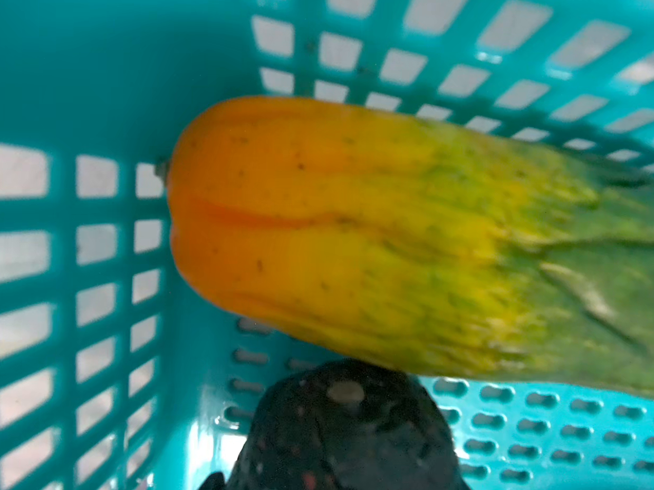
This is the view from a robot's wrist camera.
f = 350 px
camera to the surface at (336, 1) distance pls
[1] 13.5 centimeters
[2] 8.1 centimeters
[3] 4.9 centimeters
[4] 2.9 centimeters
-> 3
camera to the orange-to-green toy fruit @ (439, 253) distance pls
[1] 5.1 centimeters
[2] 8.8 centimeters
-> 1
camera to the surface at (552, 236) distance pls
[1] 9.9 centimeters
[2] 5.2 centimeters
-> 2
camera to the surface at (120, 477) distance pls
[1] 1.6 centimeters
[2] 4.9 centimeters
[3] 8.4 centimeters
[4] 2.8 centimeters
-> 3
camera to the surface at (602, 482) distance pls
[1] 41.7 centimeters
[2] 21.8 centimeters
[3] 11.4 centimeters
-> 3
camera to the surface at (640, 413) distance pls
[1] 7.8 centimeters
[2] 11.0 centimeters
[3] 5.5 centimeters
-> 2
